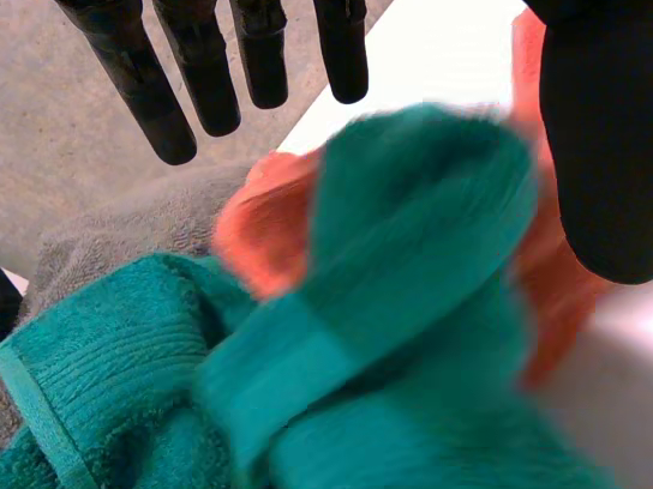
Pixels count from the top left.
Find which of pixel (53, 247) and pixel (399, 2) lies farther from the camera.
Pixel (399, 2)

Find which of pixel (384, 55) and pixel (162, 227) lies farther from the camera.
Pixel (384, 55)

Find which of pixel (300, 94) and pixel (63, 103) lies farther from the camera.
Pixel (300, 94)

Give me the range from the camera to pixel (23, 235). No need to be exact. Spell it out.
Twenty-four inches

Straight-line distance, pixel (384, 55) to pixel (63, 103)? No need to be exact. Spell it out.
Fifteen inches

